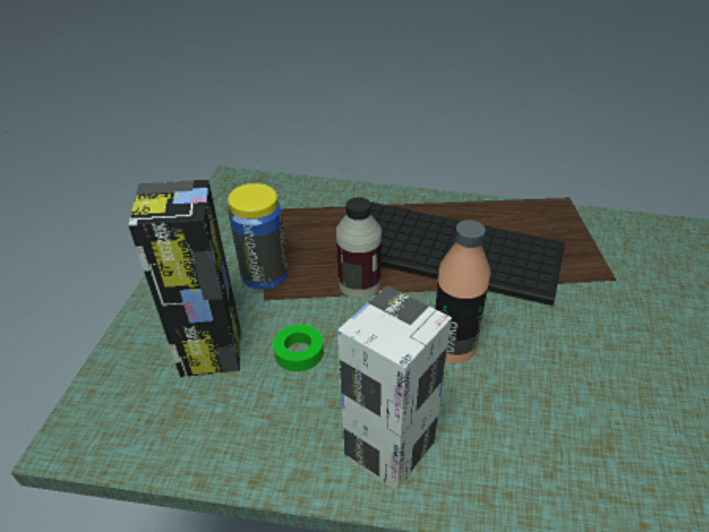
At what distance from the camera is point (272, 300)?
2.631 feet

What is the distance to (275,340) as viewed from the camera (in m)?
0.722

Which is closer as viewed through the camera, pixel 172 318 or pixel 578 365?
pixel 172 318

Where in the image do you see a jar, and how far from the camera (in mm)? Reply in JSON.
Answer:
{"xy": [258, 236], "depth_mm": 753}

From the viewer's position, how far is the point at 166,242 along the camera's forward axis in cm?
58.3

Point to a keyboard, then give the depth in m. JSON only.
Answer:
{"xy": [506, 251], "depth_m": 0.845}

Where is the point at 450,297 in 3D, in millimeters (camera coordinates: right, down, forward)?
(105, 34, 650)

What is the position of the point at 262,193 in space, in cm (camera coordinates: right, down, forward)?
(-11.1, -8.8, 75.7)

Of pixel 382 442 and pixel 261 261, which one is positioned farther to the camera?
pixel 261 261

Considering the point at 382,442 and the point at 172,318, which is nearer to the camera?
the point at 382,442

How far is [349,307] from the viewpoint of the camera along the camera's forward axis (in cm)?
79.0

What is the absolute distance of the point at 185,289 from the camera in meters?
0.622

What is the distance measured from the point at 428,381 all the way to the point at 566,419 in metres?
0.220

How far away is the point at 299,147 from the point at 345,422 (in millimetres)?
2164

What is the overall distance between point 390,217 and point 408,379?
0.460 metres

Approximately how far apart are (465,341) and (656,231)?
427 mm

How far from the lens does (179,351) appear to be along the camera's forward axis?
678 mm

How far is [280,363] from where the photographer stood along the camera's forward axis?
71.2 centimetres

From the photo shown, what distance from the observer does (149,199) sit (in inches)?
23.47

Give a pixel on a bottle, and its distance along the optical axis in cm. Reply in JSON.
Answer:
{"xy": [463, 289], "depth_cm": 63.6}
